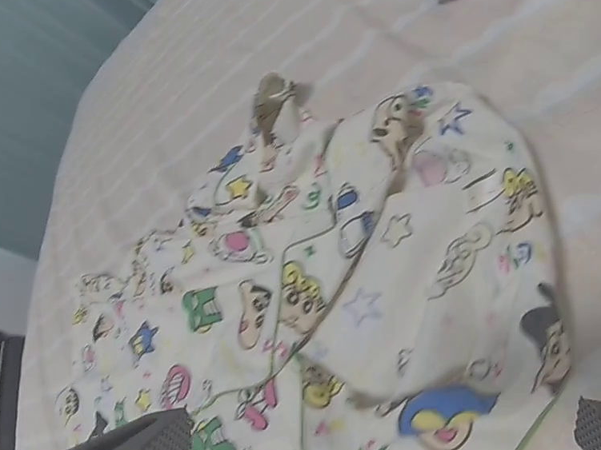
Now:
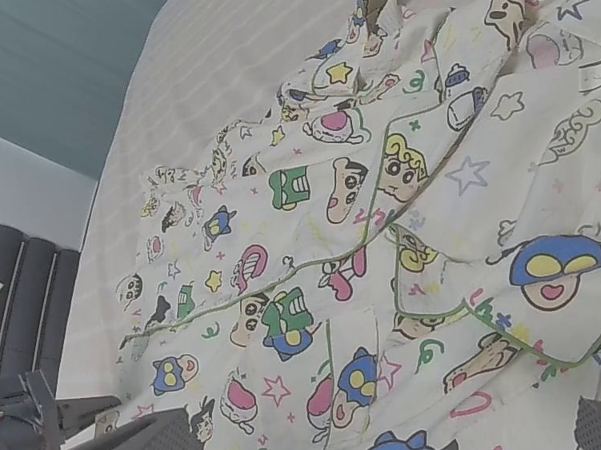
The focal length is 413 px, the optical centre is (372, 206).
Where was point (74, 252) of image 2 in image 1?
[20, 342]
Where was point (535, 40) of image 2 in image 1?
[421, 155]
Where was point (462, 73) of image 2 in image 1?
[352, 194]
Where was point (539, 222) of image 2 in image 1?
[431, 361]
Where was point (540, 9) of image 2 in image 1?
[425, 119]
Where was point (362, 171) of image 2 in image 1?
[266, 295]
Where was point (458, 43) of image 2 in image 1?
[346, 160]
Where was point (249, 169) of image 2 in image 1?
[165, 284]
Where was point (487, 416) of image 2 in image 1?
out of view
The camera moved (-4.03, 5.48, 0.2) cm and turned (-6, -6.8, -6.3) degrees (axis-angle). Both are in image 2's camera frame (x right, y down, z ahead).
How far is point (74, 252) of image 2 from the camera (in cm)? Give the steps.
In image 1: (20, 342)
Lens distortion: too large to triangulate
Depth ≈ 192.5 cm
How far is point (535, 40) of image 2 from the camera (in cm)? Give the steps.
In image 1: (421, 155)
Lens distortion: too large to triangulate
Depth ≈ 24.8 cm
